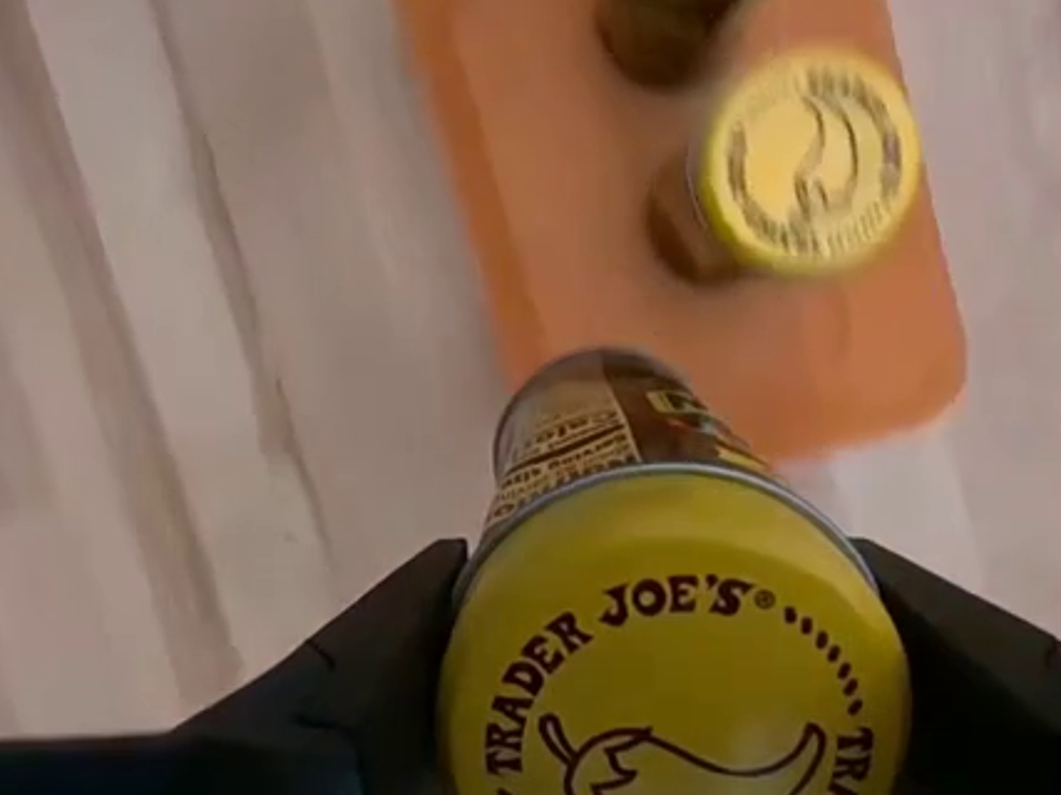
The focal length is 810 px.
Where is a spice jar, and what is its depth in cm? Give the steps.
Location: (781, 199)
Opposite edges: (775, 60), (789, 275)
Size in the image = √((789 - 775)² + (275 - 60)²) = 215 px
Physical size ≈ 4.6 cm
Depth = focal length × physical size / size in the image = 810 × 4.6 / 215 = 17.3 cm
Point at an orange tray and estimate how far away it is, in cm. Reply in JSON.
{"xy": [826, 363], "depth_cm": 29.3}
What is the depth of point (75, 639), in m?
0.31
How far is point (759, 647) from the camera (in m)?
0.07
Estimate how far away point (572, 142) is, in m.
0.28
